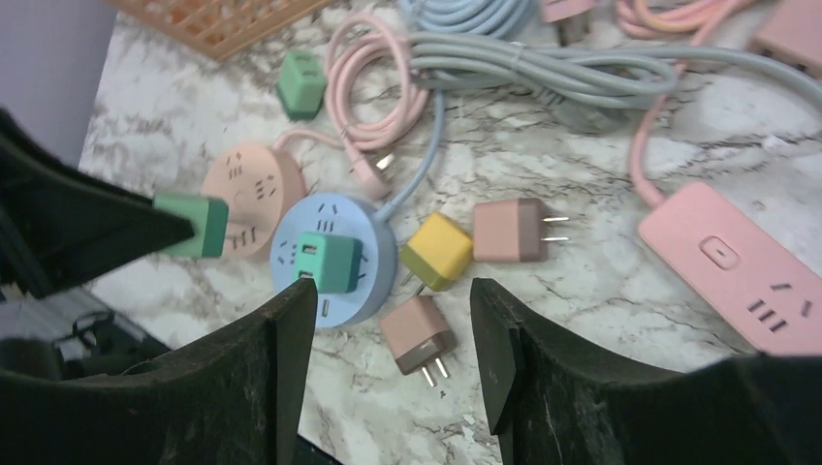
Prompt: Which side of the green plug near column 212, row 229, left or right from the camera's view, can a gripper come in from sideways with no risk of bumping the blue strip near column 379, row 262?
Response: Left.

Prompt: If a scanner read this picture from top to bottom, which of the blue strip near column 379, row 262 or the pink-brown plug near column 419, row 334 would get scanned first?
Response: The blue strip.

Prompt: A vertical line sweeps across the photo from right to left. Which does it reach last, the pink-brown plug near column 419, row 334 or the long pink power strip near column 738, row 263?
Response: The pink-brown plug.

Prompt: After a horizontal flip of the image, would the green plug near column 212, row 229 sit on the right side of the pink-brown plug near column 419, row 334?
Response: Yes.

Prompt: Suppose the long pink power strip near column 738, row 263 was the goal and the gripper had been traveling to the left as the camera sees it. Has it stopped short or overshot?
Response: Overshot.

